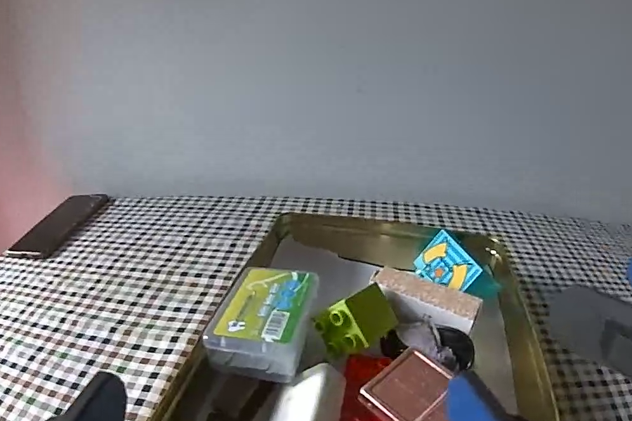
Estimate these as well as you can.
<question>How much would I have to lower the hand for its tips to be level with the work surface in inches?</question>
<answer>3.6</answer>
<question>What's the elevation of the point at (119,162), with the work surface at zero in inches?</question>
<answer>1.9</answer>
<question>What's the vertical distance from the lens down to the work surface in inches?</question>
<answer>7.4</answer>
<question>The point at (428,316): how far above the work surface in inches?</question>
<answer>1.5</answer>
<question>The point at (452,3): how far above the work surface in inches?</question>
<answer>10.2</answer>
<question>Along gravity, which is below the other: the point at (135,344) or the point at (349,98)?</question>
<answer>point at (135,344)</answer>
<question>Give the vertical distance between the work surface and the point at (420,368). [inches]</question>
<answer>1.7</answer>
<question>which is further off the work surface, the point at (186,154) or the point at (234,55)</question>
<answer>point at (234,55)</answer>
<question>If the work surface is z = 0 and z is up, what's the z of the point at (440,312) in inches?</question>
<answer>1.7</answer>
